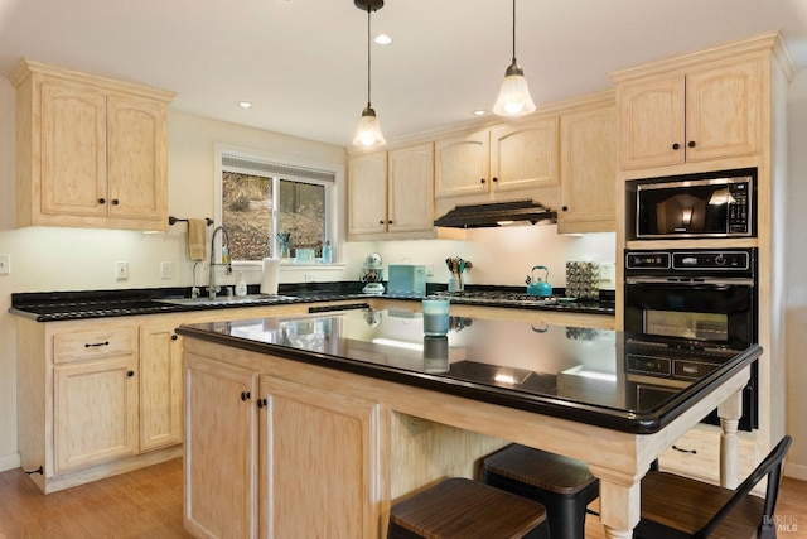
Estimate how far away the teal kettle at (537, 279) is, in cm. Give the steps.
Edges: (539, 265), (539, 297)
Real size ≈ 26.0 cm
Apparent size = 297 − 265 = 32 px
Focal length ≈ 510 px
Distance from the camera = focal length × real size ÷ apparent size = 510 × 26.0 ÷ 32 = 414.4 cm
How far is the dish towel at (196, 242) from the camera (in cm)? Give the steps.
Edges: (197, 218), (196, 260)
Real size ≈ 31.6 cm
Apparent size = √((197 − 196)² + (260 − 218)²) = 42 px
Distance from the camera = focal length × real size ÷ apparent size = 510 × 31.6 ÷ 42 = 383.7 cm
